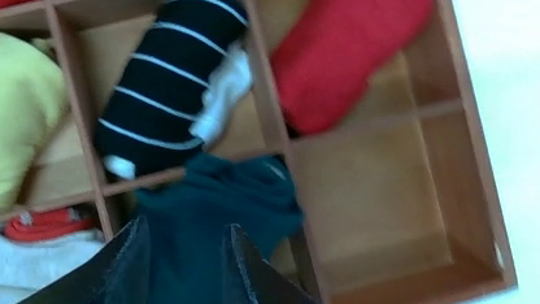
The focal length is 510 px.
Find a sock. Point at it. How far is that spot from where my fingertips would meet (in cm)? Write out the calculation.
Where the fingertips would meet: pixel (185, 234), depth ≈ 14.9 cm
Sock: pixel (370, 8), depth ≈ 22.3 cm
Forward = object depth - fingertip depth = 22.3 - 14.9 = 7.4 cm
Right of the fingertips ≈ 7.9 cm
Down from the fingertips ≈ -9.0 cm
Distance = sqrt(forward^2 + right^2 + down^2) = sqrt(7.4^2 + 7.9^2 + (-9.0)^2) = 14.1 cm
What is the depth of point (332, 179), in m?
0.269
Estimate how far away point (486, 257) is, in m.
0.240
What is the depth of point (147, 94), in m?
0.221
